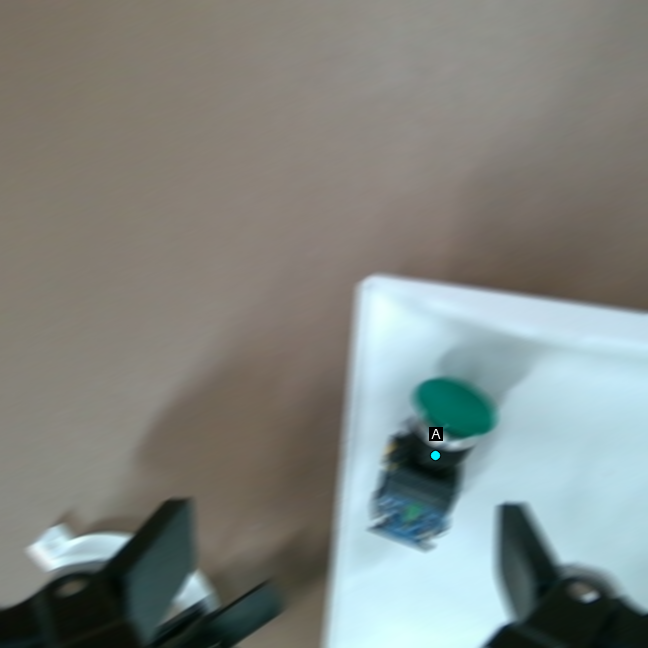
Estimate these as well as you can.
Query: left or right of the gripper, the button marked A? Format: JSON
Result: {"estimate": "right"}
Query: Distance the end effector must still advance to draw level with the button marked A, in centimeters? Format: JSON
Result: {"estimate_cm": 7.1}
